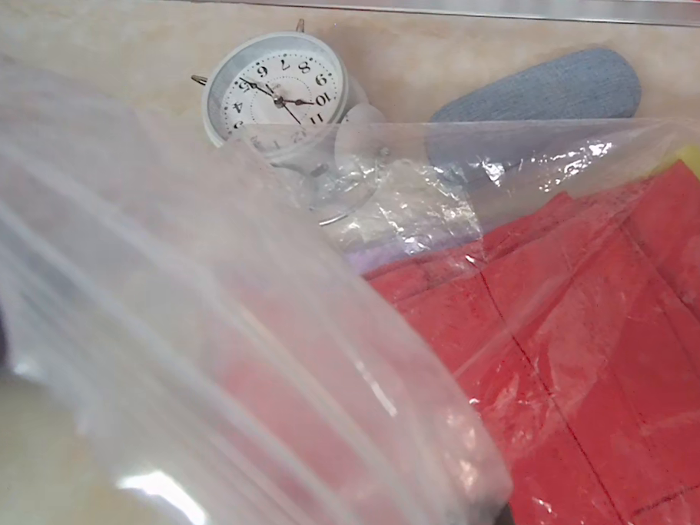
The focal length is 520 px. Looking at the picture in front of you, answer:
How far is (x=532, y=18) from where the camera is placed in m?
0.449

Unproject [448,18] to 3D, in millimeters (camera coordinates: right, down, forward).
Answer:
(93, -211, 464)

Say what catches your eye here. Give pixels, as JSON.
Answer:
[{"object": "red trousers", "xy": [686, 394]}]

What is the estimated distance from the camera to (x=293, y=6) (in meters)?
0.502

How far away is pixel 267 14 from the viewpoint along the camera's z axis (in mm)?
500

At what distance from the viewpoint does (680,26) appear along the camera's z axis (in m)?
0.391

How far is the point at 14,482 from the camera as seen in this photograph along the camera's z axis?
0.390 m

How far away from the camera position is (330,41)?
0.477m

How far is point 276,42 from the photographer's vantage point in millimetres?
408

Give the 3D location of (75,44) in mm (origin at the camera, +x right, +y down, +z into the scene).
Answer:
(-244, -189, 543)

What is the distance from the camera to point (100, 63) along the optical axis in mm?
526
